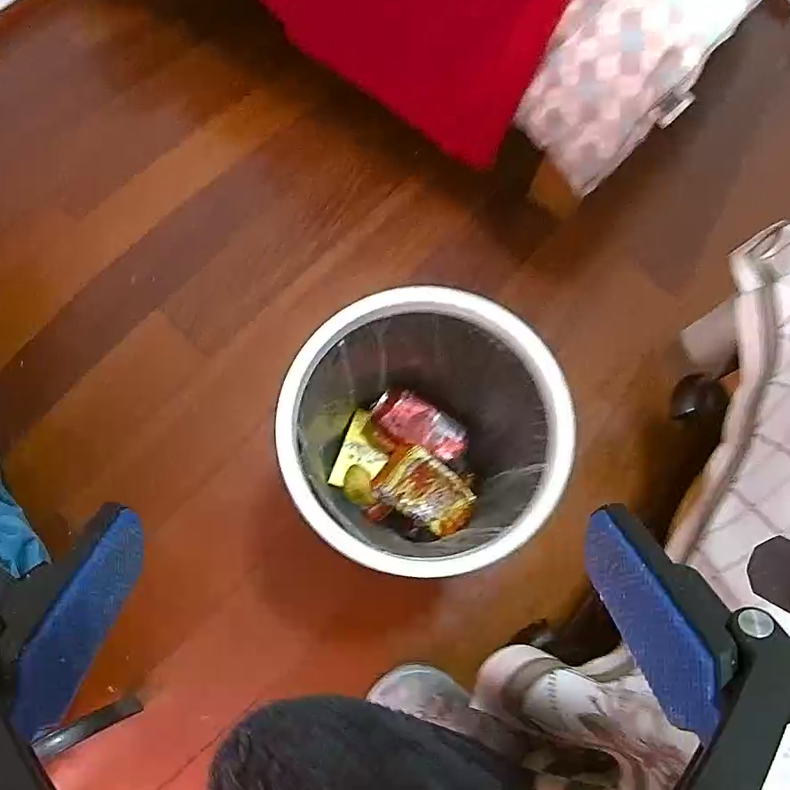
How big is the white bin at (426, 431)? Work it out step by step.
Real size ≈ 25.1 cm
Opposite edges: (275, 432), (574, 432)
Size in pixels = 574 - 275 = 299 px
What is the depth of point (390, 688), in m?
0.54
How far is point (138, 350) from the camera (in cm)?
73.7
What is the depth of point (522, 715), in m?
0.34
